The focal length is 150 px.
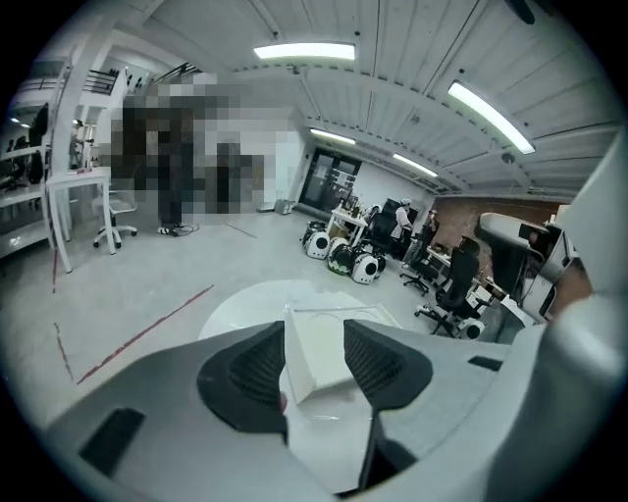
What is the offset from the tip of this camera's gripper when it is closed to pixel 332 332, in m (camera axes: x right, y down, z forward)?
(0.022, 0.099, 0.141)

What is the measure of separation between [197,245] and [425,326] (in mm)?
3104

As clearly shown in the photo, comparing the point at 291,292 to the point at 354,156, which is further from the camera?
the point at 354,156

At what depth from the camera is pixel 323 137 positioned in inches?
161.36

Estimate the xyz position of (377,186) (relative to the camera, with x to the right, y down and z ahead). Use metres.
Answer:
(2.226, -2.283, 4.917)

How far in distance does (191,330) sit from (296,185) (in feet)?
17.47

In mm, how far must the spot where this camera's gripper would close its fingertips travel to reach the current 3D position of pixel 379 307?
303

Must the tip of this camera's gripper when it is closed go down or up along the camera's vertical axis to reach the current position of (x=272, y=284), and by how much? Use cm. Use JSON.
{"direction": "down", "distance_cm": 5.0}

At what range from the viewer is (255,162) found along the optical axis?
317.1 cm

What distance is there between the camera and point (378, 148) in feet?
12.47

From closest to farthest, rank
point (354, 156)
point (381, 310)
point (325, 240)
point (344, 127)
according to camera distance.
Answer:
point (381, 310) < point (325, 240) < point (344, 127) < point (354, 156)

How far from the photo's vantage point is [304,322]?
25.2 cm

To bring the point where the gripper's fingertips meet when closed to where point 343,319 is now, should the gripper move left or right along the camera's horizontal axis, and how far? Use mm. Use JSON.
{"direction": "right", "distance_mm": 51}

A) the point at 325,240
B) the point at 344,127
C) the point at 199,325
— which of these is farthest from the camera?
the point at 344,127

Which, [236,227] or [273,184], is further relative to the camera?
[273,184]

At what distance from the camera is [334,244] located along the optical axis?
2.29 m

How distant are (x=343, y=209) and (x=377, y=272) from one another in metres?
1.25

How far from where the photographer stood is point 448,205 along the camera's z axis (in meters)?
3.82

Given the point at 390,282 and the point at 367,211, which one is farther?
the point at 367,211

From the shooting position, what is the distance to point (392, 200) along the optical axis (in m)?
4.77

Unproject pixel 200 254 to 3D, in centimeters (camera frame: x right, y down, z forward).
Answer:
(-126.7, 5.2, 140.1)

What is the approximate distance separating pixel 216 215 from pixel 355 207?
257.4cm

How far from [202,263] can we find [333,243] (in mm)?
1782

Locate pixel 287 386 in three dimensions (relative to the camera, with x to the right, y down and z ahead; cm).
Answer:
(-4.8, 23.9, 20.2)

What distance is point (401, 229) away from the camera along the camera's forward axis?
10.112ft

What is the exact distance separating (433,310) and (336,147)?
17.226ft

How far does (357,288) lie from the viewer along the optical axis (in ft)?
6.39
